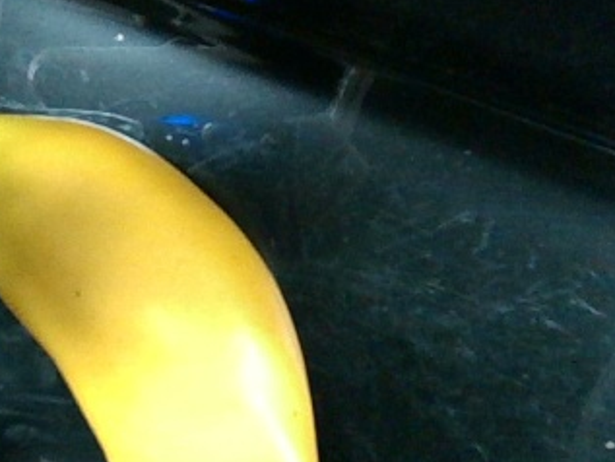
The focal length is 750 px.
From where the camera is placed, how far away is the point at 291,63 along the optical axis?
14.0 cm

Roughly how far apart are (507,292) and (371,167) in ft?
0.122

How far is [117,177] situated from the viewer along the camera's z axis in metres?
0.110

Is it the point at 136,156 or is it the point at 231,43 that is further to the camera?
the point at 231,43

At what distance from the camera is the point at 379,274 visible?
15.0 centimetres

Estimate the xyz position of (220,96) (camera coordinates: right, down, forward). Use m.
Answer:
(-0.016, -0.025, 0.139)

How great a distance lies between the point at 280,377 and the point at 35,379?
6.3 cm

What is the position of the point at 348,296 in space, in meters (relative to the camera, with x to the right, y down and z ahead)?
(0.007, 0.013, 0.150)

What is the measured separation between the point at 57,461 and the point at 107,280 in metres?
0.064

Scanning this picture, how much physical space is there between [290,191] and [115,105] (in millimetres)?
37

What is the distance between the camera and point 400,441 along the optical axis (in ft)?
0.519

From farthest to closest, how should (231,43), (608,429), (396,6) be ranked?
(608,429), (231,43), (396,6)

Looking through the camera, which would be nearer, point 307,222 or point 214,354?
point 214,354

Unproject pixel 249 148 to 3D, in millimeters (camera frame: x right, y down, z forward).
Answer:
(-11, -16, 141)

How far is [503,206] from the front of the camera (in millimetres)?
151

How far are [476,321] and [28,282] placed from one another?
88 mm

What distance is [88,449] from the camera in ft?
0.498

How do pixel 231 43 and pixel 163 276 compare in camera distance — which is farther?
pixel 231 43

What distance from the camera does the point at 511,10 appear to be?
0.287 ft

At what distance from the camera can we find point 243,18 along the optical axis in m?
0.135

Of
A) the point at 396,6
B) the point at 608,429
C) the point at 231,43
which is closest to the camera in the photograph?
the point at 396,6

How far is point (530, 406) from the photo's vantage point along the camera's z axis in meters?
0.161
